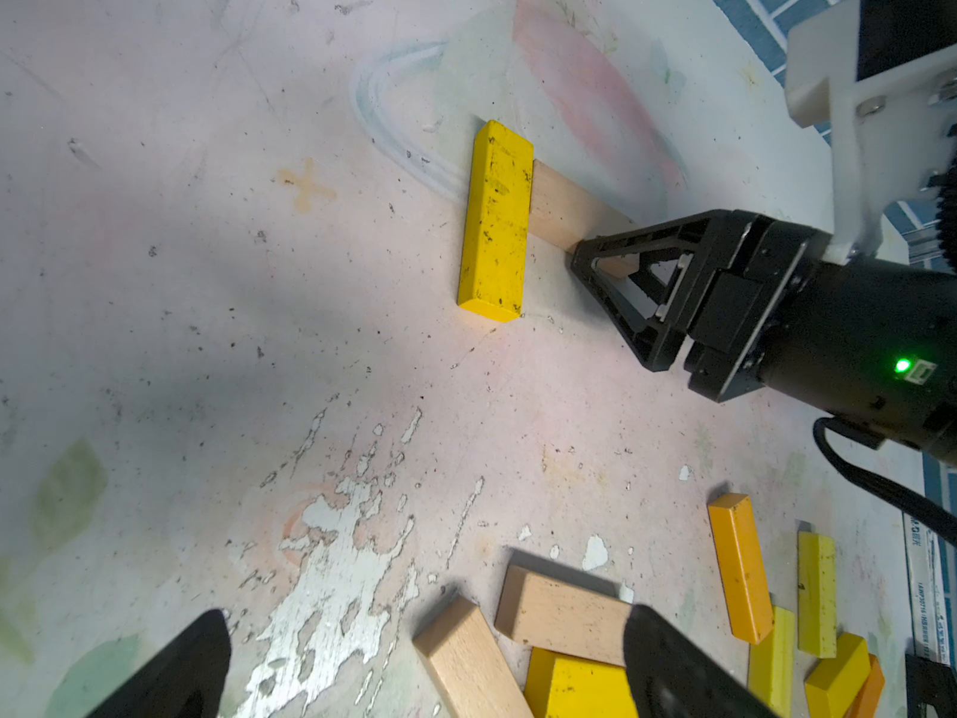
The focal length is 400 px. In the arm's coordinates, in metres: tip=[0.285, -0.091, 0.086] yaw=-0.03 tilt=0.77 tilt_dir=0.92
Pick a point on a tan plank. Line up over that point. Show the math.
Tan plank: at (457, 647)
Where the gripper would land: (332, 544)
Error right in the picture: about 0.052 m
Error up in the picture: about -0.042 m
Picture right, in the arm's axes = (cos(yaw), sin(yaw)) = (cos(-0.03), sin(-0.03)) = (1.000, -0.030)
Picture up, in the arm's axes = (-sin(yaw), cos(yaw)) = (0.030, 1.000)
Move = error right * picture right + error up * picture up = 0.052 * (1.000, -0.030) + (-0.042) * (0.030, 1.000) = (0.051, -0.044) m
New position = tip + move = (0.285, -0.091) + (0.051, -0.044) = (0.336, -0.135) m
Distance to move = sqrt(0.051^2 + (-0.044)^2) = 0.067 m
Lined up to begin with (within 0.02 m)? 0.067 >= 0.02, so no
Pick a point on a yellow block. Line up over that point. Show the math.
Yellow block: at (493, 235)
Where the gripper would land: (332, 544)
Error right in the picture: about 0.071 m
Error up in the picture: about 0.131 m
Picture right, in the arm's axes = (cos(yaw), sin(yaw)) = (cos(-0.03), sin(-0.03)) = (1.000, -0.030)
Picture up, in the arm's axes = (-sin(yaw), cos(yaw)) = (0.030, 1.000)
Move = error right * picture right + error up * picture up = 0.071 * (1.000, -0.030) + 0.131 * (0.030, 1.000) = (0.075, 0.129) m
New position = tip + move = (0.285, -0.091) + (0.075, 0.129) = (0.360, 0.038) m
Distance to move = sqrt(0.075^2 + 0.129^2) = 0.149 m
Lined up to begin with (within 0.02 m)? 0.149 >= 0.02, so no
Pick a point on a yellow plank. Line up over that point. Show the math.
Yellow plank: at (816, 547)
Where the gripper would land: (332, 544)
Error right in the picture: about 0.404 m
Error up in the picture: about -0.043 m
Picture right, in the arm's axes = (cos(yaw), sin(yaw)) = (cos(-0.03), sin(-0.03)) = (1.000, -0.030)
Picture up, in the arm's axes = (-sin(yaw), cos(yaw)) = (0.030, 1.000)
Move = error right * picture right + error up * picture up = 0.404 * (1.000, -0.030) + (-0.043) * (0.030, 1.000) = (0.403, -0.055) m
New position = tip + move = (0.285, -0.091) + (0.403, -0.055) = (0.688, -0.146) m
Distance to move = sqrt(0.403^2 + (-0.055)^2) = 0.407 m
Lined up to begin with (within 0.02 m)? 0.407 >= 0.02, so no
